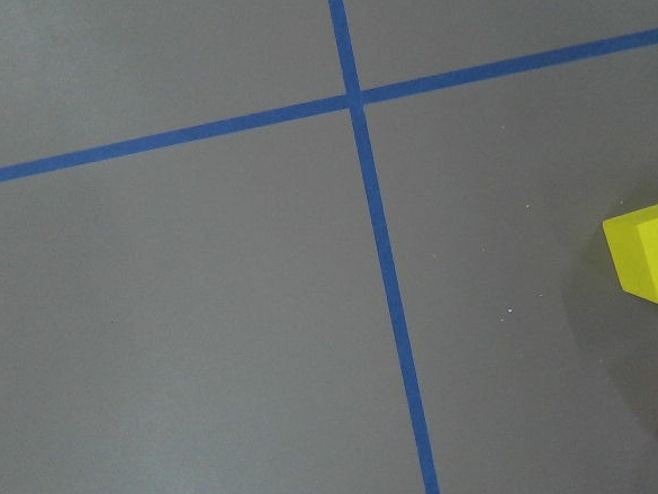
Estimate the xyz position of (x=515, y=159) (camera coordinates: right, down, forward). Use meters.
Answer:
(0.124, -0.058, 0.346)

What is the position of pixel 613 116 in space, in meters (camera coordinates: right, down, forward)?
(0.187, -0.086, 0.339)

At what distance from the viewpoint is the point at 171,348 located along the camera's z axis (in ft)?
1.222

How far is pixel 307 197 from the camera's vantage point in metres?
0.358

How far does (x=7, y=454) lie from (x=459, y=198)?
377 mm

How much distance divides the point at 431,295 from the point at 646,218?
138 mm

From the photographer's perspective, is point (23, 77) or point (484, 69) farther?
point (23, 77)

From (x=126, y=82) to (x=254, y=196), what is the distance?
0.118 metres

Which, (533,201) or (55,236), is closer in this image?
(533,201)

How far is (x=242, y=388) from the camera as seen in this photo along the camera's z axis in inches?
14.62

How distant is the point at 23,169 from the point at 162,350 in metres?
0.161

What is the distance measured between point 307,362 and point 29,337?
0.664 feet

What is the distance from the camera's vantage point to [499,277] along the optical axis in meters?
0.353

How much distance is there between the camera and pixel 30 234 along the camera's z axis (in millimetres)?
374

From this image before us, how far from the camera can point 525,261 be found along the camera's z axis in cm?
35.1

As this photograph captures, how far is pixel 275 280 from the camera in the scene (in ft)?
1.193

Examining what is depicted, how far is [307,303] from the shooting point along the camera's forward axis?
14.30 inches

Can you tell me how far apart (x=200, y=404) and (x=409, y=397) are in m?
0.148

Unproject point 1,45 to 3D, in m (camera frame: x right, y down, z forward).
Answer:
(-0.229, -0.141, 0.365)

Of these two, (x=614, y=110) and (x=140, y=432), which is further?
(x=140, y=432)

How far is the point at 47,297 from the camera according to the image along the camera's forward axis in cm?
37.6
